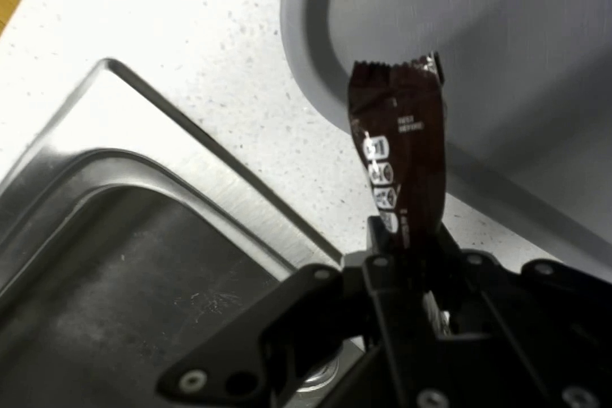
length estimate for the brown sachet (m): 0.059
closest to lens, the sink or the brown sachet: brown sachet
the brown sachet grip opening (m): 0.026
